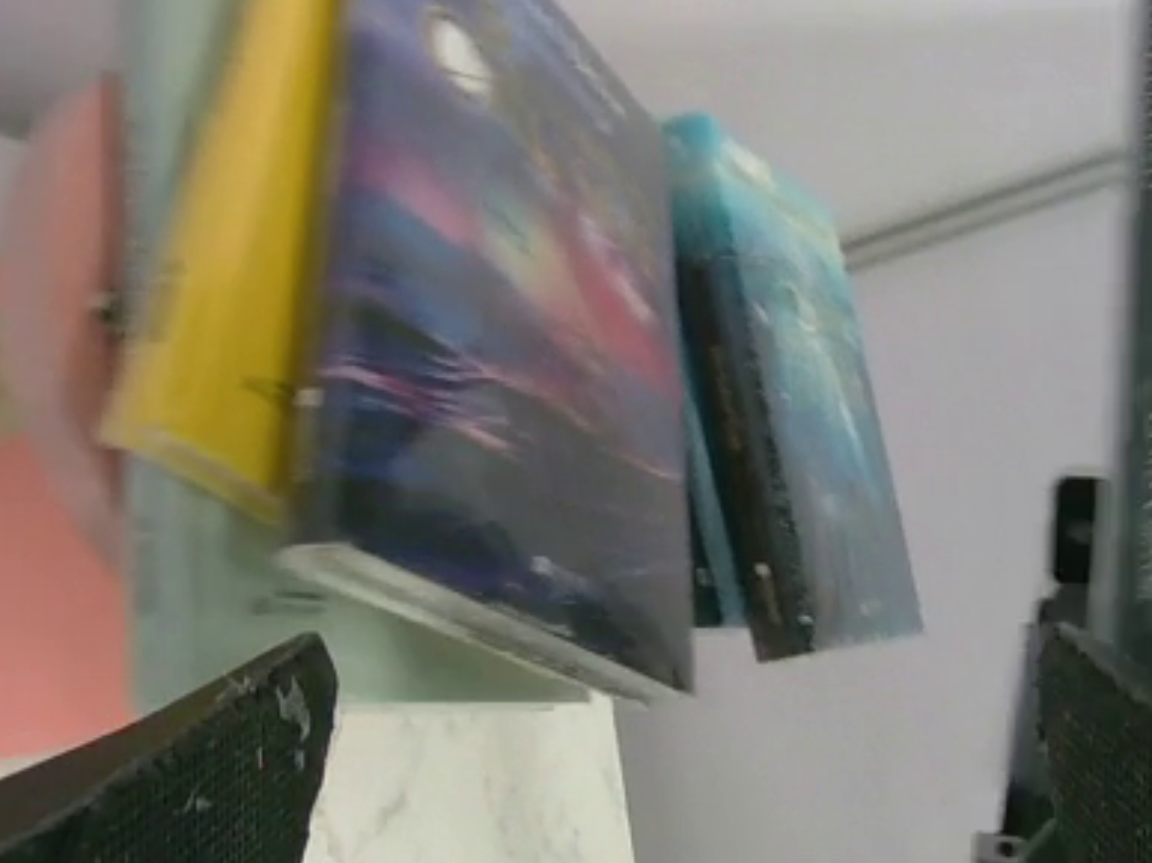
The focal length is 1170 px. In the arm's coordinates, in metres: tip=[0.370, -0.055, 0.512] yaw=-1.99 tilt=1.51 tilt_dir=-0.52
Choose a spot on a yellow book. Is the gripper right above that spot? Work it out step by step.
Yellow book: at (206, 382)
Spot straight below the gripper: (198, 750)
Offset right in the image ≈ -0.007 m
Offset up in the image ≈ 0.077 m
Image right, in the arm's axes = (cos(yaw), sin(yaw)) = (cos(-1.99), sin(-1.99)) = (-0.407, -0.913)
Image up, in the arm's axes = (-sin(yaw), cos(yaw)) = (0.913, -0.407)
Move = offset right × image right + offset up × image up = -0.007 × (-0.407, -0.913) + 0.077 × (0.913, -0.407) = (0.073, -0.025) m
Goal = tip + move = (0.370, -0.055) + (0.073, -0.025) = (0.443, -0.080) m
Length of the move = √(0.073² + (-0.025)²) = 0.077 m
Lined up (within 0.02 m)? 0.077 ≥ 0.02, so no
